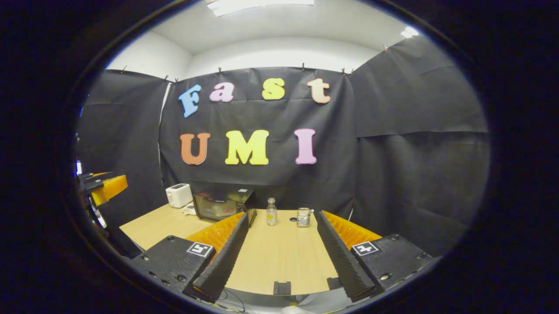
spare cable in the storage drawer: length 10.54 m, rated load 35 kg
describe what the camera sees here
A fisheye view past two gripper jaws with orange inner faces shows a desk with a bottle, a clear container and a white box, in front of black curtains with colorful letters.
depth of the small bottle at (271,211)
756 mm.
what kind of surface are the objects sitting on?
They're on a light wood-colored tabletop.
Which of these is closer to the viewer: point (237,170) or the point at (190,210)?
The point at (190,210).
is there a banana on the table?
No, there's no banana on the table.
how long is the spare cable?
The spare cable is 10.54 m long.
Next, the distance between the small bottle at (271,211) and the point at (190,210).
616 mm.
